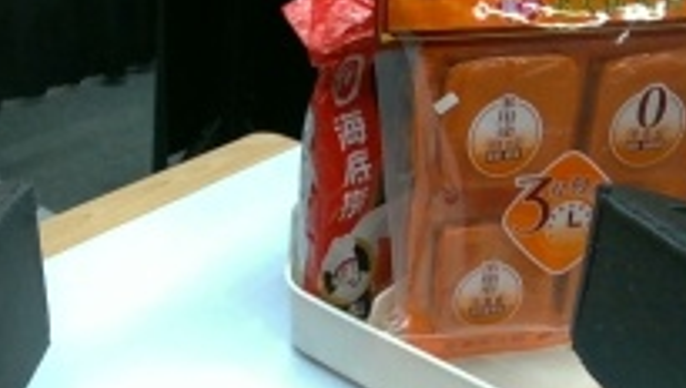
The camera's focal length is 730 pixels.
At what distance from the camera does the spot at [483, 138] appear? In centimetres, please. 34 cm.
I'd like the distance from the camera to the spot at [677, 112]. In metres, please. 0.36 m.
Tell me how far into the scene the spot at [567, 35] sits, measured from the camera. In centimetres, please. 33 cm.
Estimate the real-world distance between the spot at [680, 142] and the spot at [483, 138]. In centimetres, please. 10 cm.
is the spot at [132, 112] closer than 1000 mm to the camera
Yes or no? No.
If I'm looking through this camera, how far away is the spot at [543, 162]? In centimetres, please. 36 cm.
